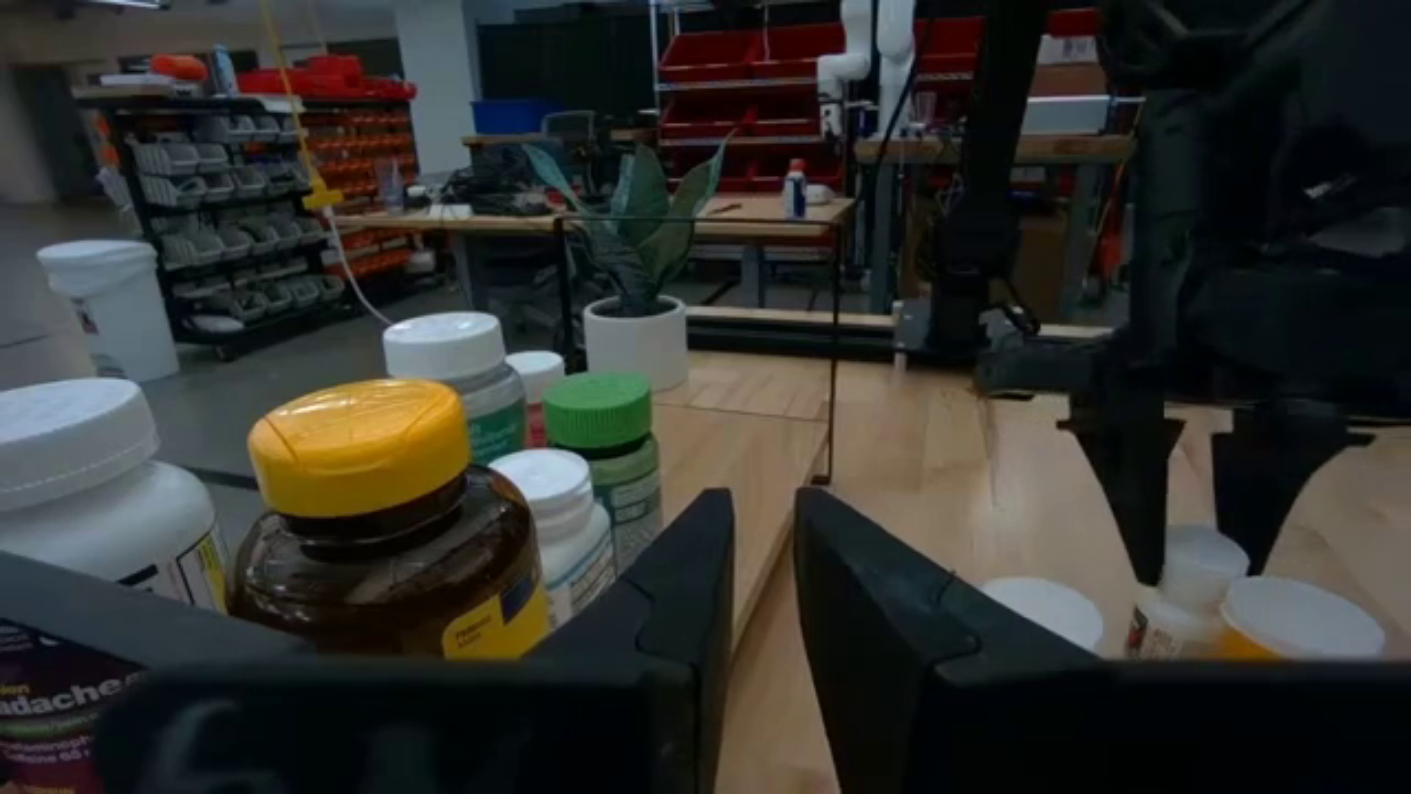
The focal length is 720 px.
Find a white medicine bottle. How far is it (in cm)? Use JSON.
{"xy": [1173, 631], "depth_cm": 30.6}
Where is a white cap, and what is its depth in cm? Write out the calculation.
Location: (437, 345)
Edge pixels: (384, 345), (503, 345)
Span in pixels = 503 - 384 = 119 px
Actual span ~ 4.9 cm
Distance from the camera = focal length * actual span / span in pixels = 720 * 4.9 / 119 = 29.6 cm
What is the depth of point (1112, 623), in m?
0.364
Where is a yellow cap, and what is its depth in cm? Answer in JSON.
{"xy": [360, 448], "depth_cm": 15.2}
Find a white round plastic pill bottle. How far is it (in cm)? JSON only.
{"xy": [104, 510], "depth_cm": 19.0}
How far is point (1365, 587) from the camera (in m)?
0.385
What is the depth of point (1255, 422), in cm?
31.1
